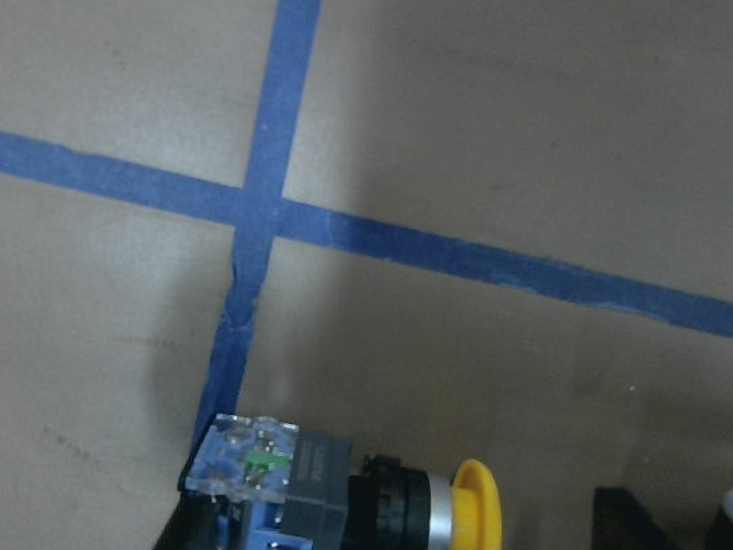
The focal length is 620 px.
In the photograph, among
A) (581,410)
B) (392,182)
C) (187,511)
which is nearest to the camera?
(187,511)

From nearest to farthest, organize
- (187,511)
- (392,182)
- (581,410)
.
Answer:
(187,511) < (392,182) < (581,410)

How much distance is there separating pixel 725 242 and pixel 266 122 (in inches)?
5.13

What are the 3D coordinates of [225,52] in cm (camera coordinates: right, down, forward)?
(-3.4, -5.3, 14.8)

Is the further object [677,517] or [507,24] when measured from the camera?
[677,517]

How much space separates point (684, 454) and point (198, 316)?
0.152m

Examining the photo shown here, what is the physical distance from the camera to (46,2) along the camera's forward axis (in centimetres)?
14.1

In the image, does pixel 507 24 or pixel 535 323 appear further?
pixel 535 323

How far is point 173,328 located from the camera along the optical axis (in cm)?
16.4

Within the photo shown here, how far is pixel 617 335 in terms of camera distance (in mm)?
180

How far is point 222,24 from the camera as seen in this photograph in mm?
147

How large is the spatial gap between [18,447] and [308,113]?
12.1 centimetres

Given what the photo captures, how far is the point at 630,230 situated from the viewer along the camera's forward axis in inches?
6.76

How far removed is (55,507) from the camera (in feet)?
0.570

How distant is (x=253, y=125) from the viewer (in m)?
0.153

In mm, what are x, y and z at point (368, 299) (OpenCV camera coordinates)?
(1, 7, 168)

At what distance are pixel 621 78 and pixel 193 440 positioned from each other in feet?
0.492

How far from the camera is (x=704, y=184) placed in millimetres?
171

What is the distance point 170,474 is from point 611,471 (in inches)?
5.21

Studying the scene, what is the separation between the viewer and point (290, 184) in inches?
6.22

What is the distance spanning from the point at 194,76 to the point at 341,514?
10.9 centimetres

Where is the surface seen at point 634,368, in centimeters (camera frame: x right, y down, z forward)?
(7.8, 2.7, 18.3)
